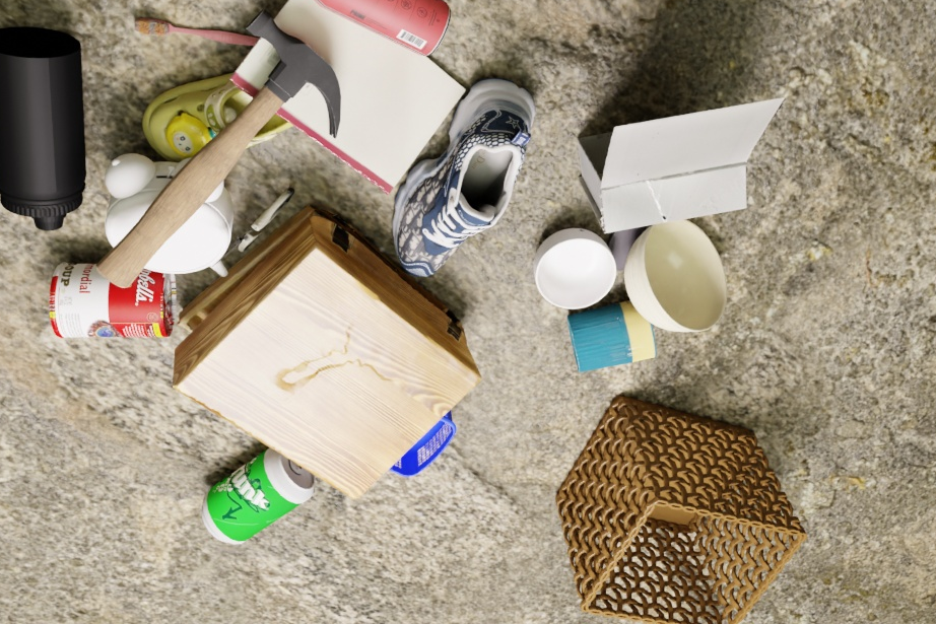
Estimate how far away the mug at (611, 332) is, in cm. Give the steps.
Opposite edges: (571, 344), (652, 327)
Real size parallel to the image plane: about 11.1 cm
Apparent size = sqrt((652 - 571)^2 + (344 - 327)^2) = 83 px
Focal length: about 930 px
Distance = focal length * real size / apparent size = 930 * 11.1 / 83 = 124.4 cm
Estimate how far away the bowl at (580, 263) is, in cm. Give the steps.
Opposite edges: (533, 271), (618, 271)
Real size parallel to the image plane: about 10.8 cm
Apparent size = 618 - 533 = 85 px
Distance = focal length * real size / apparent size = 930 * 10.8 / 85 = 118.2 cm
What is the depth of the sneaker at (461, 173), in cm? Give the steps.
Opposite edges: (529, 93), (404, 269)
Real size parallel to the image plane: about 24.7 cm
Apparent size = sqrt((529 - 404)^2 + (269 - 93)^2) = 216 px
Distance = focal length * real size / apparent size = 930 * 24.7 / 216 = 106.3 cm
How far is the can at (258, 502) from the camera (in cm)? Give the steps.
Opposite edges: (206, 528), (300, 466)
Real size parallel to the image plane: about 15.3 cm
Apparent size = sqrt((300 - 206)^2 + (528 - 466)^2) = 113 px
Distance = focal length * real size / apparent size = 930 * 15.3 / 113 = 125.9 cm
